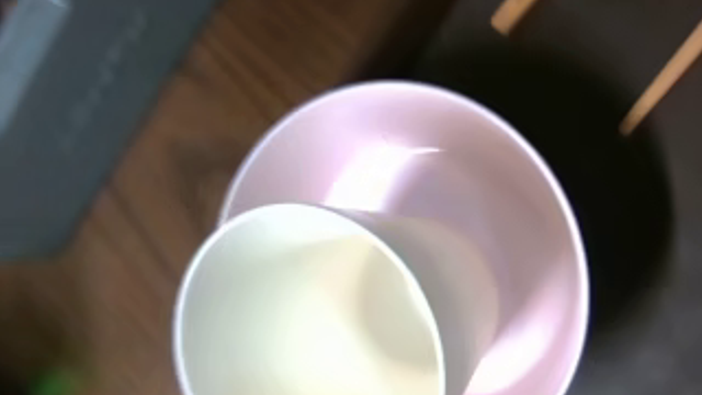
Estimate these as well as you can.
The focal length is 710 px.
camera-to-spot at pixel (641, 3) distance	21.8 cm
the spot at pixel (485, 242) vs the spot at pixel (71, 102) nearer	the spot at pixel (485, 242)
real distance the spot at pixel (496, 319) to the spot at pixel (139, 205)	16.4 cm
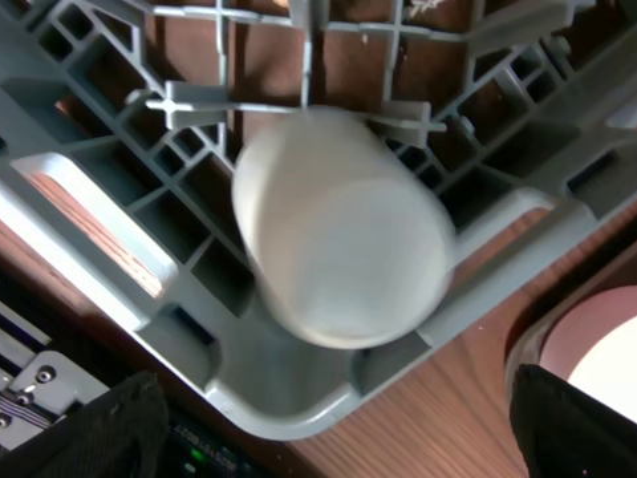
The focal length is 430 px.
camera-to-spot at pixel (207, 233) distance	21.6 cm
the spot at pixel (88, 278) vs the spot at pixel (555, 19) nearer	the spot at pixel (88, 278)
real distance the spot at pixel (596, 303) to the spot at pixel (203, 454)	23.3 cm
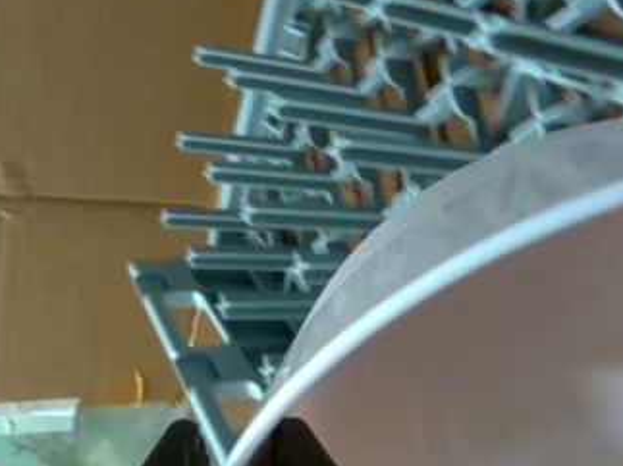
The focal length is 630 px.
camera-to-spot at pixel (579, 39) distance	19.4 cm
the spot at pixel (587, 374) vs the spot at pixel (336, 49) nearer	the spot at pixel (587, 374)
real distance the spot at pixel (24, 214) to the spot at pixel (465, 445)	42.7 cm
